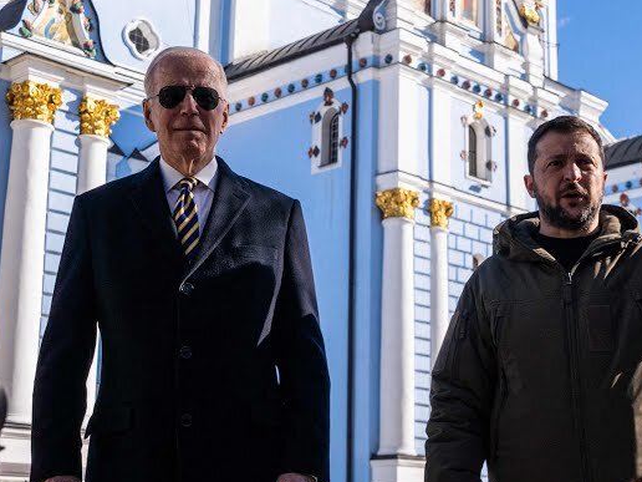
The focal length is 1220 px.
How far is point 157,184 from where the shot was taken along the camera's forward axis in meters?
3.45

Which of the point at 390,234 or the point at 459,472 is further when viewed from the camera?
the point at 390,234

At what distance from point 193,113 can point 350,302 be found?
59.1 feet

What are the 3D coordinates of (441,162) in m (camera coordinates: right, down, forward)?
(2.17, -1.41, 22.07)

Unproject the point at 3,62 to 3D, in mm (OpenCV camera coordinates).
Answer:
(-3968, -2219, 15460)

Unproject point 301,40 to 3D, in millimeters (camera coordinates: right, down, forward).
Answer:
(-373, -3948, 24284)

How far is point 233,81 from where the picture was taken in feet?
78.6

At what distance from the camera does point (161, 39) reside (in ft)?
76.8

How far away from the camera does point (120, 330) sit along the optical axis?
3.25 meters

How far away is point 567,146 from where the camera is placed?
350cm

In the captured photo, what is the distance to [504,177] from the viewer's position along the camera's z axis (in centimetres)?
2333

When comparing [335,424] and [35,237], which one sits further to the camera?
[335,424]

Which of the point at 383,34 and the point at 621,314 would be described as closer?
the point at 621,314

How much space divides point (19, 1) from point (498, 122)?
1062 centimetres

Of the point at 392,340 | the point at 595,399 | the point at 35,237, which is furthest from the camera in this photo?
the point at 392,340

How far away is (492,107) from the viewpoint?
23.5 m

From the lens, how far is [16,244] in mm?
15051

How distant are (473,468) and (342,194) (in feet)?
60.7

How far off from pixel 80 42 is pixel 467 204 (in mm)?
8852

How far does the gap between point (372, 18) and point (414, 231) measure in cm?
393

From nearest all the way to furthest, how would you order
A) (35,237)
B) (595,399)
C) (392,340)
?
(595,399) → (35,237) → (392,340)

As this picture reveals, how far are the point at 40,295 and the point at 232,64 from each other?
10.9 metres

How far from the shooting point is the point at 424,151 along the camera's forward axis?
21.8m
